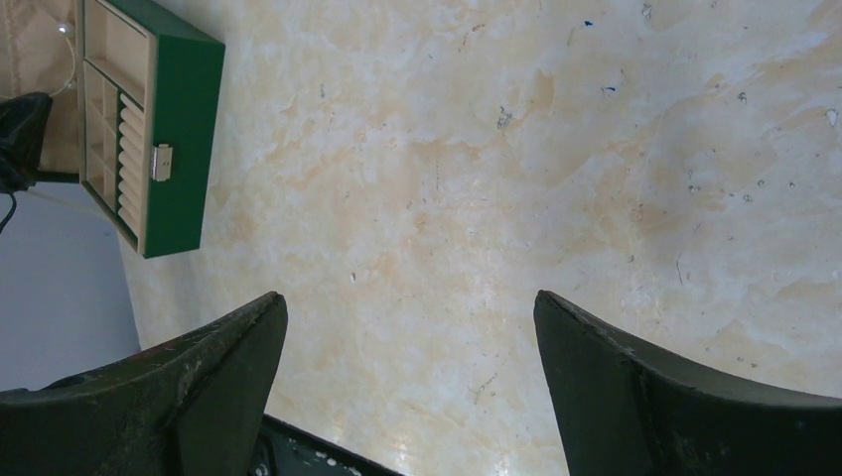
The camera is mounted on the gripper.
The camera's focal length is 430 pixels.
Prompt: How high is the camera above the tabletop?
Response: 23.1 cm

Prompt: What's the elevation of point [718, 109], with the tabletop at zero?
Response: 0.0 cm

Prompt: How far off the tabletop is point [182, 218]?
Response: 2.4 cm

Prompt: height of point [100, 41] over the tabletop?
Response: 5.1 cm

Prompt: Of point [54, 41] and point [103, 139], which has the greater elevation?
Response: point [54, 41]

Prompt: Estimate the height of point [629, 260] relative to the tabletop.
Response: 0.0 cm

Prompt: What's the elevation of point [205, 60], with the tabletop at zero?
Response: 1.8 cm

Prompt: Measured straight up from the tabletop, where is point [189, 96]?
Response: 3.0 cm

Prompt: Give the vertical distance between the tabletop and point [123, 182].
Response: 5.6 cm

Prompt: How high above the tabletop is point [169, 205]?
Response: 3.8 cm

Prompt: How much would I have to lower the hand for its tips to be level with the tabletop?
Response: 12.1 cm

